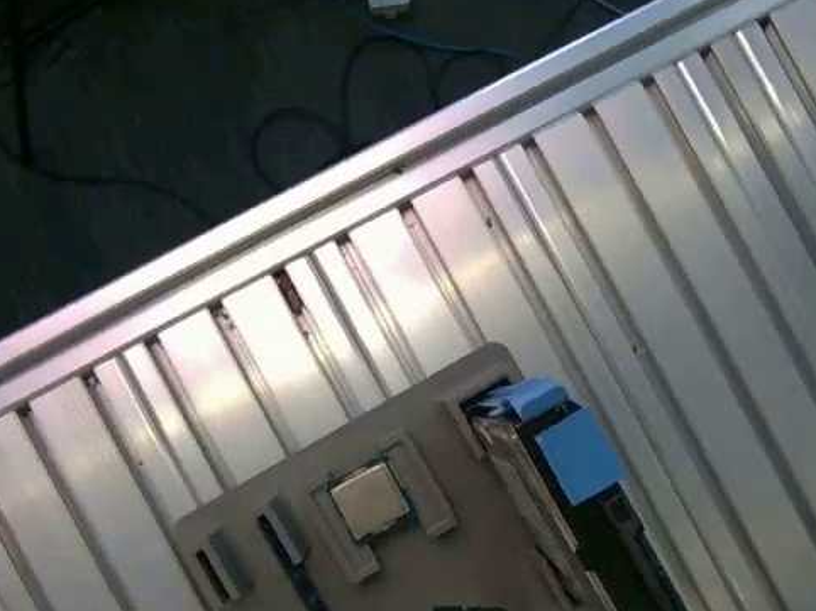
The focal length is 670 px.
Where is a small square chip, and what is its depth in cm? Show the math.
Position in the image: (368, 503)
Edges: (356, 472), (386, 529)
Size in the image = sqrt((386 - 356)^2 + (529 - 472)^2) = 64 px
Real size: about 3.4 cm
Depth = focal length * real size / size in the image = 670 * 3.4 / 64 = 35.6 cm
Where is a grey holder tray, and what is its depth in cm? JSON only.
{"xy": [437, 417], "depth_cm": 36.6}
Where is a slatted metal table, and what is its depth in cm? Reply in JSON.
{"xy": [766, 219], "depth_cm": 38.5}
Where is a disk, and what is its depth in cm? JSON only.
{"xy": [579, 473], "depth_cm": 21.7}
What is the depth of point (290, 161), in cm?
121.5
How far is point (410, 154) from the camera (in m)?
0.380
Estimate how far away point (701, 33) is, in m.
0.386
